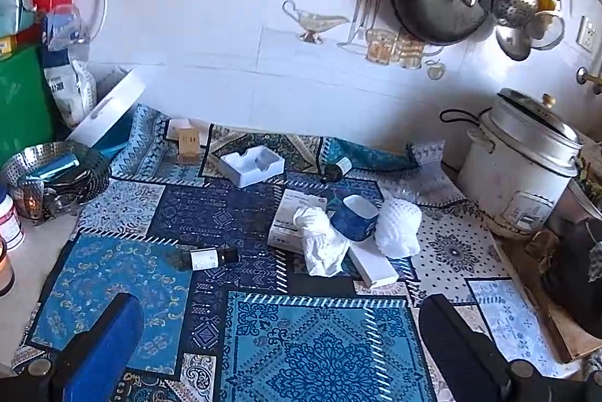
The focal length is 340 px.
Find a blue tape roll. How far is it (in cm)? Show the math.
Location: (356, 217)
Edges: (338, 206), (374, 230)
Apparent size = √((374 - 338)² + (230 - 206)²) = 43 px
Physical size ≈ 6.6 cm
Distance = focal length × physical size / apparent size = 340 × 6.6 / 43 = 52.2 cm
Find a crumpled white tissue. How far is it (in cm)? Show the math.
Location: (323, 241)
Edges: (314, 207), (333, 275)
Apparent size = √((333 - 314)² + (275 - 207)²) = 71 px
Physical size ≈ 10.0 cm
Distance = focal length × physical size / apparent size = 340 × 10.0 / 71 = 47.9 cm
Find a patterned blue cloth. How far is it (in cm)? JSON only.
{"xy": [318, 358], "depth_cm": 35.0}
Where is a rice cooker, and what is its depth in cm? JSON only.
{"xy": [524, 168], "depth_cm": 49.1}
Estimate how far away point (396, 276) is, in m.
0.45
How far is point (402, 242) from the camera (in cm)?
46.1
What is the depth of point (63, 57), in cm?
41.7
